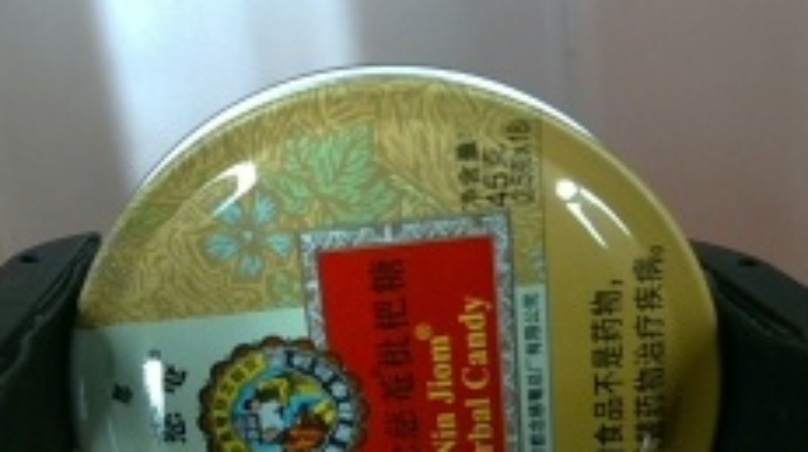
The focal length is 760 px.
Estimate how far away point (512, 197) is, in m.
0.067
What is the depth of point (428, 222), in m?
0.067
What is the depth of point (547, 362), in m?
0.070
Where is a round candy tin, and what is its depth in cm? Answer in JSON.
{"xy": [397, 366], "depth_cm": 7.0}
